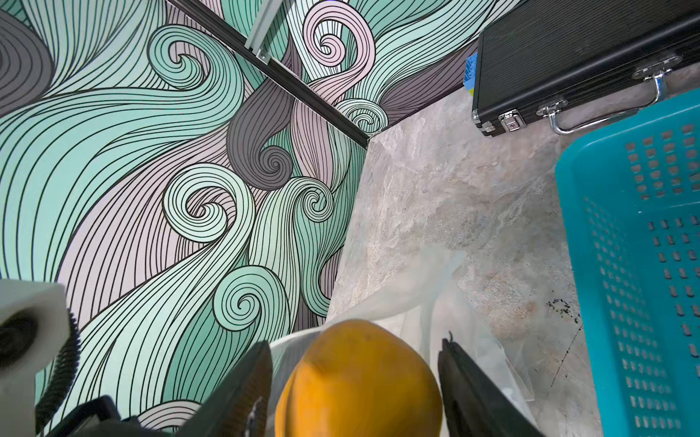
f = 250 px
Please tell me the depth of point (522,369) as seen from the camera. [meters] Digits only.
0.286
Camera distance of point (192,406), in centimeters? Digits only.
48.4
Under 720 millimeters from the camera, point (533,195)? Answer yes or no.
yes
